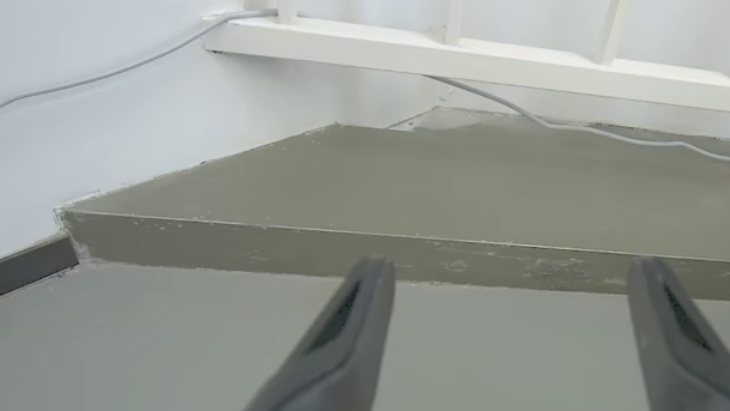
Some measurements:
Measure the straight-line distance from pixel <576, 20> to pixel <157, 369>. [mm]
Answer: 767 mm
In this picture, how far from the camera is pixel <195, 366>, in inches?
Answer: 26.1 in
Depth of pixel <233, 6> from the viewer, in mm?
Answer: 734 mm
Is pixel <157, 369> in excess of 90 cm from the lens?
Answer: no
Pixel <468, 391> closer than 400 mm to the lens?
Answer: no
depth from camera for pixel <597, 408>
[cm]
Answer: 60.0 cm
